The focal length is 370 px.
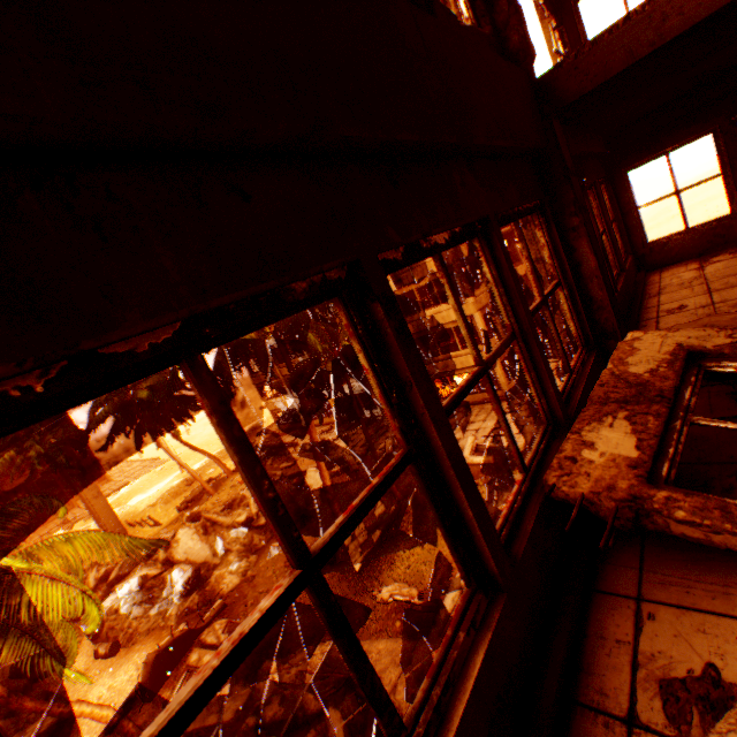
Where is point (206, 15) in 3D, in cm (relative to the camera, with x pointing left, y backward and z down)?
(41, -93, -89)

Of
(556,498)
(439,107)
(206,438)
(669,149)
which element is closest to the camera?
(439,107)

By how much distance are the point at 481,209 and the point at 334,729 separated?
369 inches

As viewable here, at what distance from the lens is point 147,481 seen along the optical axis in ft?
143

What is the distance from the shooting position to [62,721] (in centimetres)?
1157

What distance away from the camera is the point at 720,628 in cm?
155

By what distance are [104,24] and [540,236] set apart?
11.5ft

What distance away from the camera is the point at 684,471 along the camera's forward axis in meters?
2.38

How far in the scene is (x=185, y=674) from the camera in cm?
1150

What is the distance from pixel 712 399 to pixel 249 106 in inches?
147

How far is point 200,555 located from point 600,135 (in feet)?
69.3

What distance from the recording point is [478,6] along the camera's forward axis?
3.12m

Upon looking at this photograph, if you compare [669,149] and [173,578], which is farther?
[173,578]

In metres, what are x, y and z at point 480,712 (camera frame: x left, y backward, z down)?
(-0.41, -1.35, 1.26)

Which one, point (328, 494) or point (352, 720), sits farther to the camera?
point (328, 494)

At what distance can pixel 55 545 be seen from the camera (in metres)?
8.53

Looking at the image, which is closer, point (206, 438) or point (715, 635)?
point (715, 635)

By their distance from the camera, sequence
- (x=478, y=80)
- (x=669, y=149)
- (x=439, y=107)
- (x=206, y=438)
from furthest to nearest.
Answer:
(x=206, y=438)
(x=669, y=149)
(x=478, y=80)
(x=439, y=107)

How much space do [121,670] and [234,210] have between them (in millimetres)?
18704

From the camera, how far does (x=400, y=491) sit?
16547mm

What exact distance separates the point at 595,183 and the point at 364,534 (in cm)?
1377

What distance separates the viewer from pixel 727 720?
1151mm

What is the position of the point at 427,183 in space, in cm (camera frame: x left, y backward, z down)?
(-30, -185, -93)
